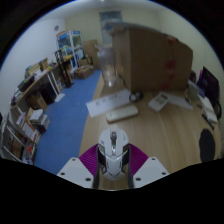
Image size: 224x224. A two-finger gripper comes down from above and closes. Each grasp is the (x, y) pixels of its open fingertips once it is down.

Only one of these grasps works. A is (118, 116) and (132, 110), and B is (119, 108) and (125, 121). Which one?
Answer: B

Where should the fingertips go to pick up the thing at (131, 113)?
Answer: [[115, 108], [125, 123]]

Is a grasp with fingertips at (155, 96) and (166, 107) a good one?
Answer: Yes

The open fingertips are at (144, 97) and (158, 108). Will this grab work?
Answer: No

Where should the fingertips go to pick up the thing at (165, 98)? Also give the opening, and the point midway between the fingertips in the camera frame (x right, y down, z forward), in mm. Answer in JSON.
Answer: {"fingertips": [[152, 98], [166, 107]], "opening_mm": 77, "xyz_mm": [211, -40, 347]}

